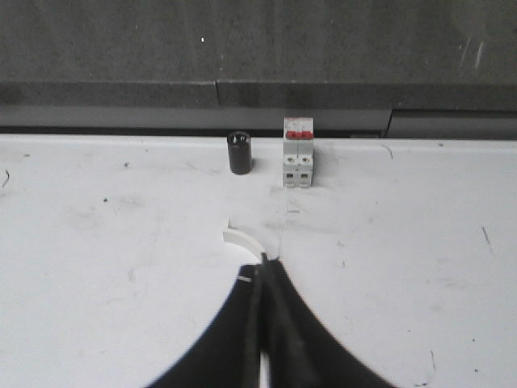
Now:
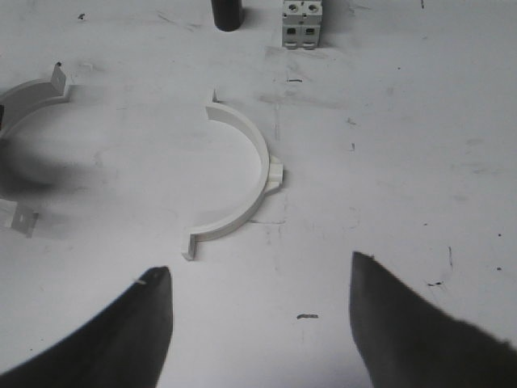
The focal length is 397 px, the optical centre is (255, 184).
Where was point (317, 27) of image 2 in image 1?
[310, 172]
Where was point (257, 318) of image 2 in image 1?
out of view
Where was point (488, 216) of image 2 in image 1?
[462, 324]
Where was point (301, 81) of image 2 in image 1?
[299, 212]
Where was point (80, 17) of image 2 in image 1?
[125, 165]
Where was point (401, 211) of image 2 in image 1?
[388, 319]
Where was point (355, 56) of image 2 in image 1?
[340, 193]
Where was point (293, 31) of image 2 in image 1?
[291, 175]
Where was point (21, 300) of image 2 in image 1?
out of view
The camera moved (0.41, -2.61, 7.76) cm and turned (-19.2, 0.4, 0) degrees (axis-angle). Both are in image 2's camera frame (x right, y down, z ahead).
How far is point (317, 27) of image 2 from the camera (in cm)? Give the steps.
Match in image 1: (310, 172)
Lens distortion: small
Corrected for the turn = (310, 172) rotated by (19.2, -0.4, 0) degrees = (311, 32)
Shift in x = 311 - 317 = -6 px, too small to triangulate
Depth ~ 37.2 cm
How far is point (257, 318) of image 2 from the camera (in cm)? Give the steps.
Match in image 1: out of view, so can't triangulate
Depth ~ 29.3 cm
